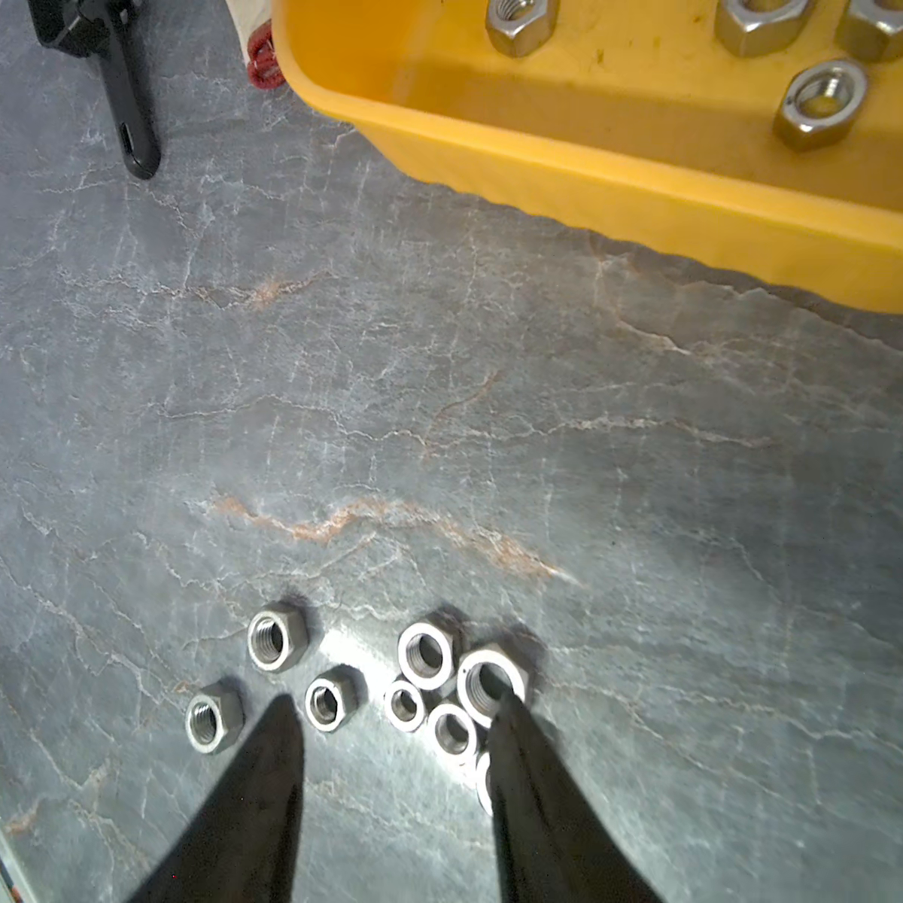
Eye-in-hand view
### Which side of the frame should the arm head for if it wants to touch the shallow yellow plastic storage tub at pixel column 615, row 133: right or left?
Right

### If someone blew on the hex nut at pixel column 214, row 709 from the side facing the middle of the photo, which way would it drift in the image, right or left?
Left

